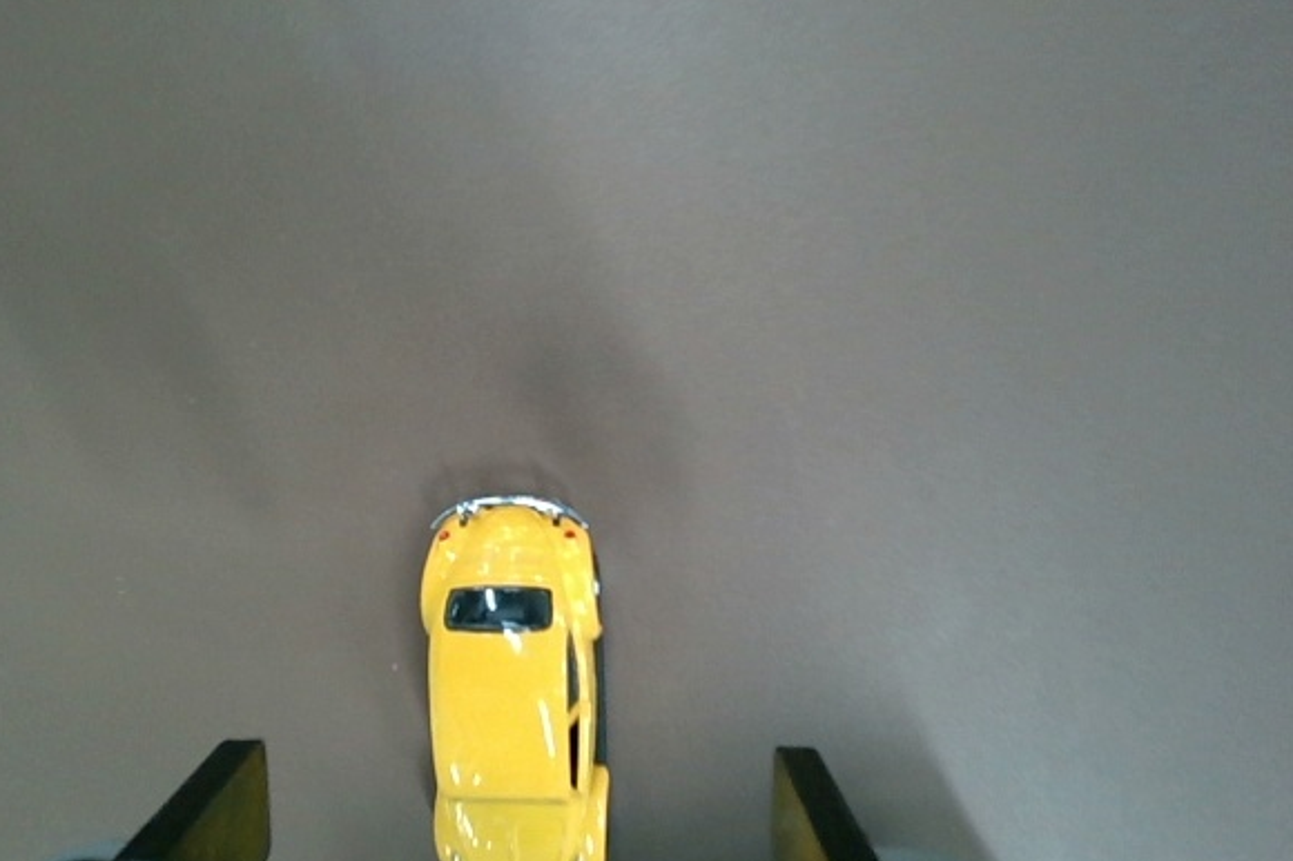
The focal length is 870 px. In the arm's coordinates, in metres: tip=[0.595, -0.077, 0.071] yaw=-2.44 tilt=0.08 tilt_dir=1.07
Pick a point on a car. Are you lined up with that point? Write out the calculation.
Car: at (511, 694)
Spot straight below the gripper: (552, 673)
Offset right in the picture ≈ -0.010 m
Offset up in the picture ≈ -0.006 m
Picture right, in the arm's axes = (cos(yaw), sin(yaw)) = (cos(-2.44), sin(-2.44)) = (-0.764, -0.645)
Picture up, in the arm's axes = (-sin(yaw), cos(yaw)) = (0.645, -0.764)
Move = offset right × picture right + offset up × picture up = -0.010 × (-0.764, -0.645) + (-0.006) × (0.645, -0.764) = (0.004, 0.011) m
Goal = tip + move = (0.595, -0.077) + (0.004, 0.011) = (0.599, -0.066) m
Length of the move = √(0.004² + 0.011²) = 0.012 m
Lined up (within 0.02 m)? 0.012 < 0.02, so yes
